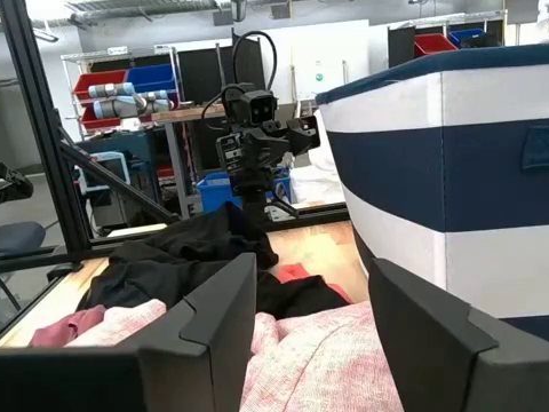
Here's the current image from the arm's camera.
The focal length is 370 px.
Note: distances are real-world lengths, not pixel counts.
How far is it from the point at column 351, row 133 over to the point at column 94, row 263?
Around 601 millimetres, point to point.
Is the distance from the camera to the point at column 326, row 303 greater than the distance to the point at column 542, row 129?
Yes.
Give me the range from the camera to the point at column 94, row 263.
The point at column 94, row 263 sits about 723 millimetres away.
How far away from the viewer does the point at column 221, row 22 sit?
Its depth is about 5199 millimetres.
